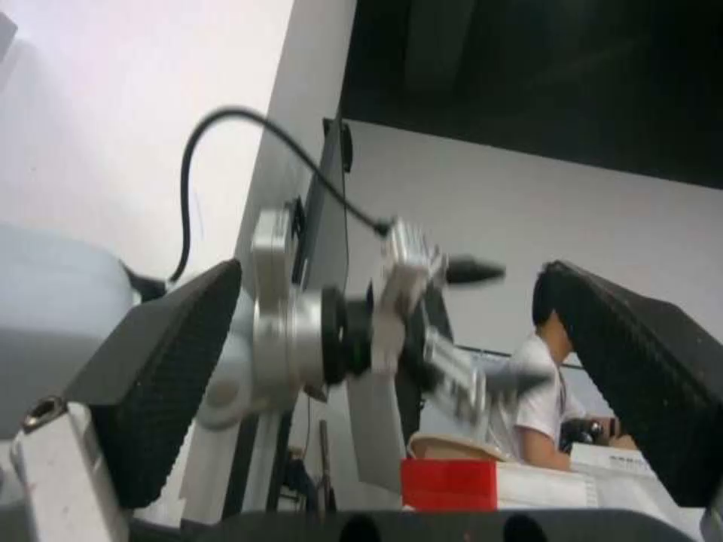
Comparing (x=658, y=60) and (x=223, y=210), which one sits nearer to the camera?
(x=223, y=210)

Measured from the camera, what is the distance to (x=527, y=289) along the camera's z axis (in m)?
3.13

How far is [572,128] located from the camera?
354.8cm

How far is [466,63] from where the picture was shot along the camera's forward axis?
3.45 meters

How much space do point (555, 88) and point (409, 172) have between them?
1.49 metres

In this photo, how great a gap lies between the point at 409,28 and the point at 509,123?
4.121ft

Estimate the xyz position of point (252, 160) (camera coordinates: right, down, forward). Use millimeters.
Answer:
(-329, -245, 1093)

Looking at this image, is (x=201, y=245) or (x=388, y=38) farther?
(x=388, y=38)

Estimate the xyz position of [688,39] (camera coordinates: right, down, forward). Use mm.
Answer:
(2686, -1427, 3009)

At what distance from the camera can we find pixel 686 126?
337.8cm

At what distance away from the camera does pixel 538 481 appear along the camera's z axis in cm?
36.9

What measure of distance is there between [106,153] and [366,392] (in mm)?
1366

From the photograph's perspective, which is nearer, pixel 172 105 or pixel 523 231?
pixel 172 105

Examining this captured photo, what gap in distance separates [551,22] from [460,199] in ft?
4.38

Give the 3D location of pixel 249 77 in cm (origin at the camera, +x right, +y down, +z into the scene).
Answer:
(-36.2, -46.0, 116.6)

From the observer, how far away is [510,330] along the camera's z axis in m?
3.04

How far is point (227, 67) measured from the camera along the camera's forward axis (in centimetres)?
117.6

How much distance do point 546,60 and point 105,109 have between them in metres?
3.46

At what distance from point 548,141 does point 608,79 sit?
60.3 centimetres

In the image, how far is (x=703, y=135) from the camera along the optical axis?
3.39 m

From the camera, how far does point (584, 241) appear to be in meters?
3.28
